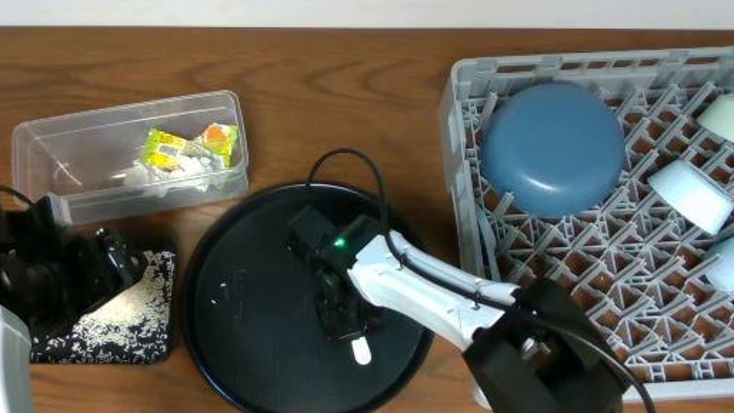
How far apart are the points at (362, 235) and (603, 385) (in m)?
0.264
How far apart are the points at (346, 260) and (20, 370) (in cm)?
30.2
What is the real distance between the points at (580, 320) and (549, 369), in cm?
5.0
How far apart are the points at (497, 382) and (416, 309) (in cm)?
12.3
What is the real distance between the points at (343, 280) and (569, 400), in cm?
25.0
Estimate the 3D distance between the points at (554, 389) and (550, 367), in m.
0.022
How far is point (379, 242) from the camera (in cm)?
63.5
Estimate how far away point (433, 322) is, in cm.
56.6
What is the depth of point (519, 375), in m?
0.477
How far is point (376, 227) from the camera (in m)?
0.653
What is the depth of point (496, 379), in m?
0.471
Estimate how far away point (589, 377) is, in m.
0.500
